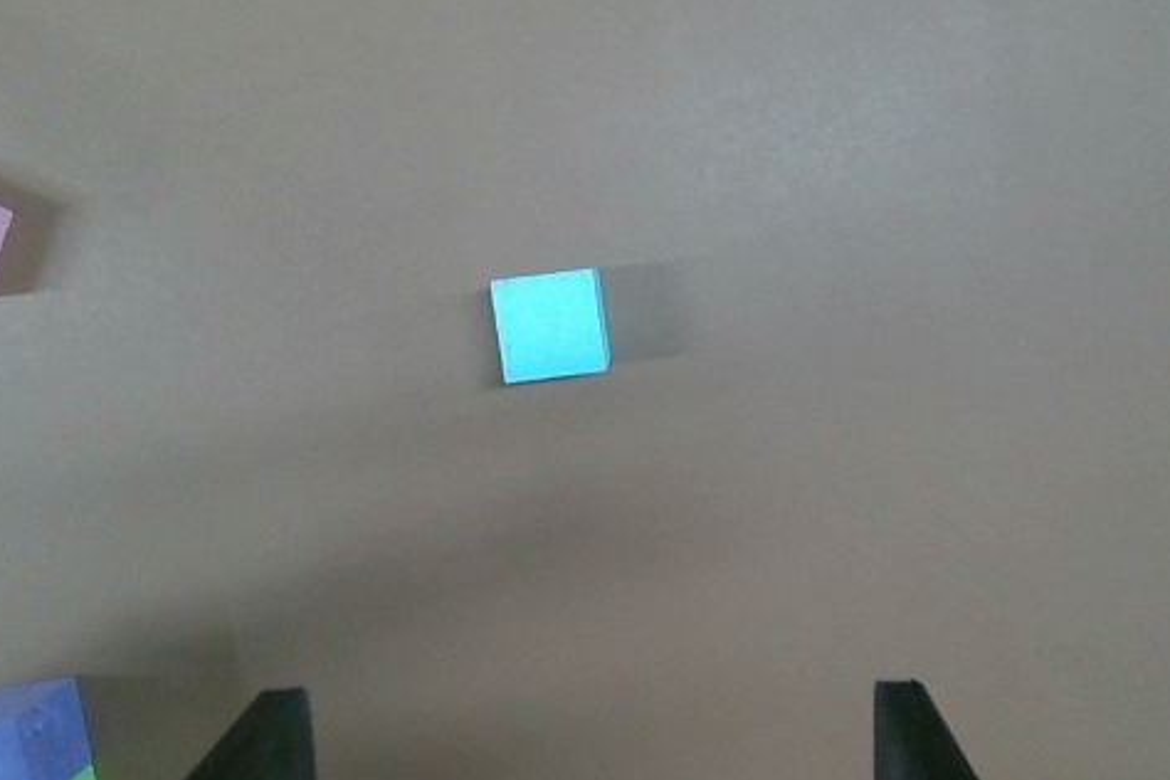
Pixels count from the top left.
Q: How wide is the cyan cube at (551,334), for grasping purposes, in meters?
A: The cyan cube at (551,334) is roughly 0.062 meters across.
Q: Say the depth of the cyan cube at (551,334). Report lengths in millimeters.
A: The estimated depth of the cyan cube at (551,334) from the camera is 544 millimeters.
